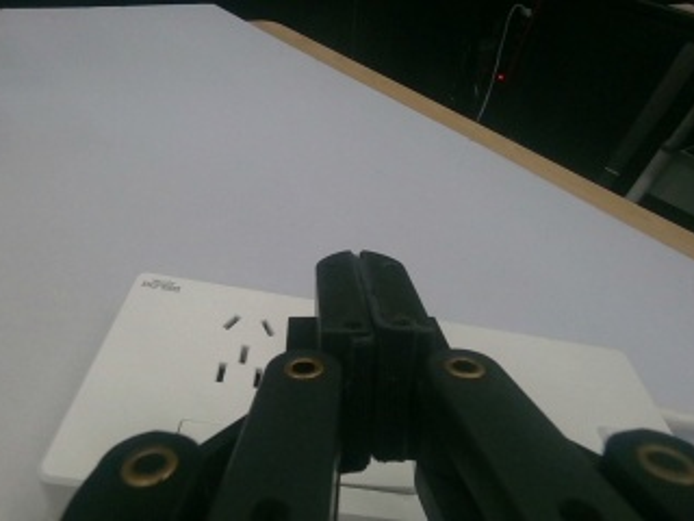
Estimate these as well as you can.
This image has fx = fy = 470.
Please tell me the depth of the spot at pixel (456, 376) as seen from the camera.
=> 7.1 cm
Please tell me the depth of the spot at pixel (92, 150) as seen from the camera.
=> 28.2 cm
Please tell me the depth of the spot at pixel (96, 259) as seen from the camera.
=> 21.6 cm
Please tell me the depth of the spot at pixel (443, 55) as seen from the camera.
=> 154.4 cm
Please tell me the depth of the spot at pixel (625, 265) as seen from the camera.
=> 33.8 cm
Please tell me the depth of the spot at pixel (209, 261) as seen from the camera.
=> 23.6 cm
